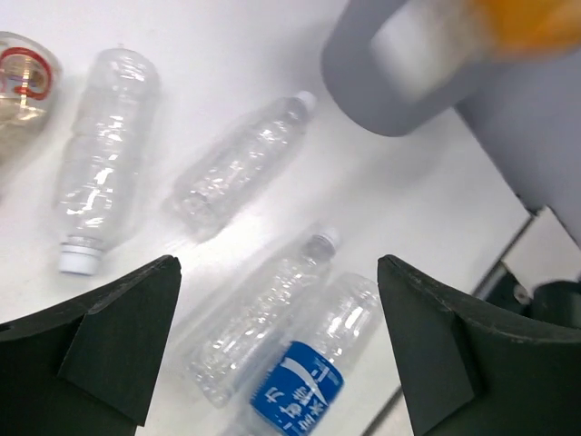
[request] How far away does the point at (115, 16) sit from the point where this was shot, in inches?
[reply] approx. 16.0 inches
[request] Please report the distance between the lens and the point at (266, 136). In inches, please.
[reply] approx. 17.2 inches
[request] Based on this photo, what's the distance between the point at (262, 256) and the point at (437, 389), in inches?
[reply] approx. 11.9 inches
[request] Check whether the point at (262, 256) lies at a greater depth than the point at (119, 323). Answer yes or no.
[reply] yes
[request] How far away does the point at (518, 143) sit from the point where this was shot, in inches?
[reply] approx. 24.6 inches
[request] Which object, the point at (437, 389) or the point at (223, 235), has more distance to the camera?
[reply] the point at (223, 235)
[request] Measure how far the point at (119, 323) and the point at (518, 143) are from each other. In inches, please.
[reply] approx. 28.1 inches
